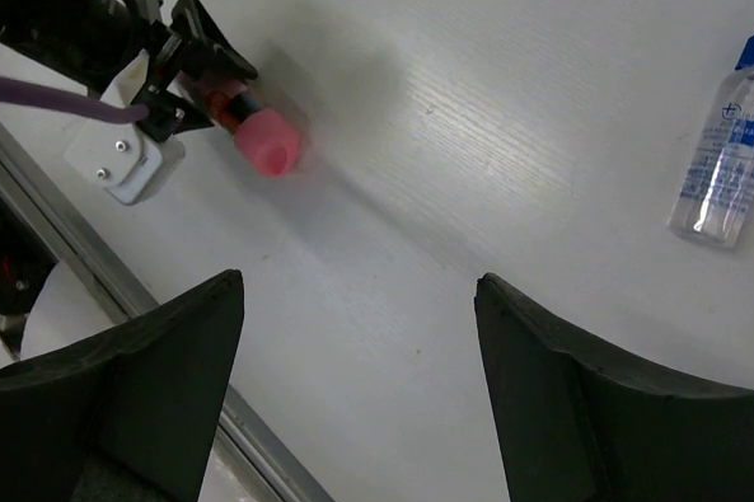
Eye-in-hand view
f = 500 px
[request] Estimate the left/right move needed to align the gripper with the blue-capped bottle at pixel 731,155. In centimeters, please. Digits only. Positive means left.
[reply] -18.5
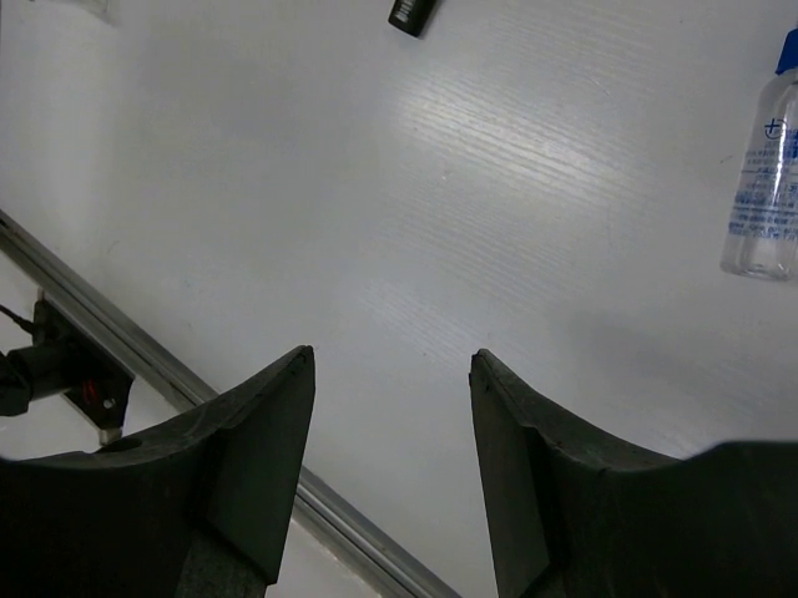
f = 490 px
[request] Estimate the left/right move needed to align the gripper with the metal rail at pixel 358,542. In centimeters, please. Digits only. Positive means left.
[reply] 3.8
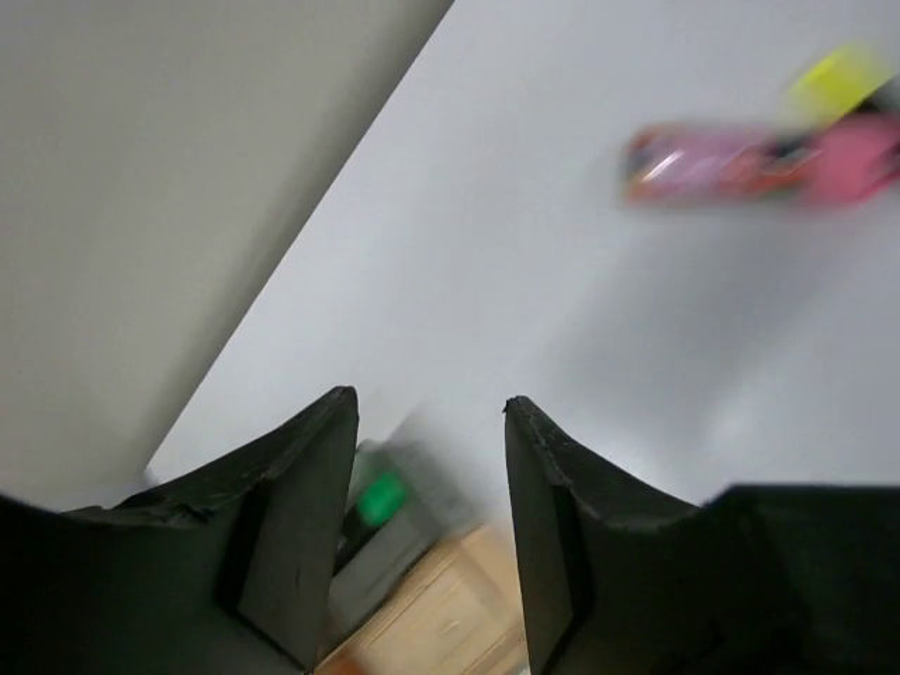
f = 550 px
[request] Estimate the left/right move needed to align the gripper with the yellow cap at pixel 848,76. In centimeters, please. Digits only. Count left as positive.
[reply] -22.5
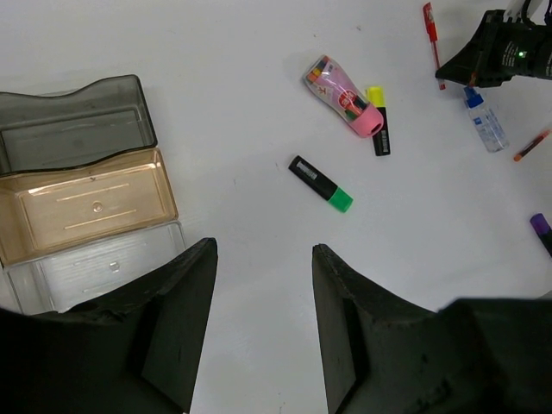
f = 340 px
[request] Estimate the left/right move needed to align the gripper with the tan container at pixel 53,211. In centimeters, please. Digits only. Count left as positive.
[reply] 24.3
